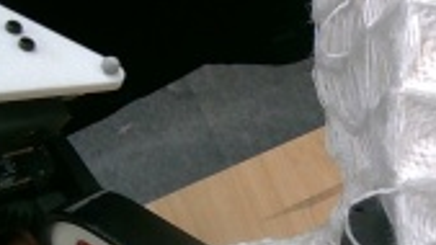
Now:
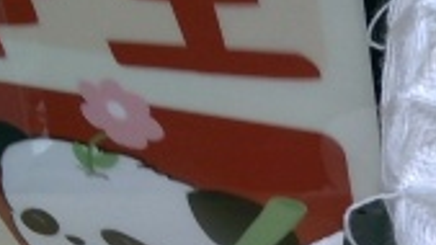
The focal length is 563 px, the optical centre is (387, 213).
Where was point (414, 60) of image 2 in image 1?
moved
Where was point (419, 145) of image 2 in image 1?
moved
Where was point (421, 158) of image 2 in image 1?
moved
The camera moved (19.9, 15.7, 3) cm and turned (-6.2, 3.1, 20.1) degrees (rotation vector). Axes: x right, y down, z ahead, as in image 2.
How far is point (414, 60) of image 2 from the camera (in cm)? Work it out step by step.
Match in image 1: it moved, so can't triangulate
Depth ≈ 7.5 cm
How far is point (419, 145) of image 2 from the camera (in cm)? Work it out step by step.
Match in image 1: it moved, so can't triangulate
Depth ≈ 7.7 cm
